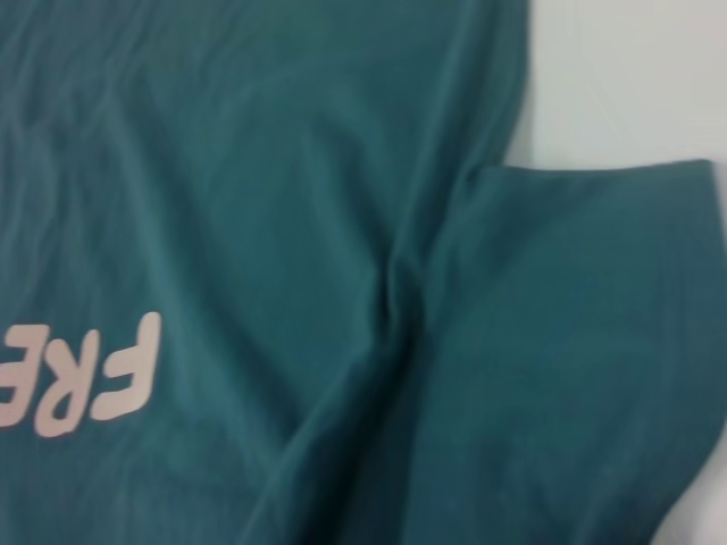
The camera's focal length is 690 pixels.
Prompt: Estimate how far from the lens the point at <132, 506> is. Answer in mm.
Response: Approximately 278 mm.

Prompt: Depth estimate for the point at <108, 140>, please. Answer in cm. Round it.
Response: Close to 39 cm.

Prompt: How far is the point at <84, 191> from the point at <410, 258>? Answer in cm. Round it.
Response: Looks like 21 cm.

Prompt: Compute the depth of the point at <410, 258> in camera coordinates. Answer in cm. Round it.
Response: About 26 cm from the camera.

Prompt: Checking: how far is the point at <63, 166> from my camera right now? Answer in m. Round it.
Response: It's 0.40 m away.

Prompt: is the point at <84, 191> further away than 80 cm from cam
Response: no

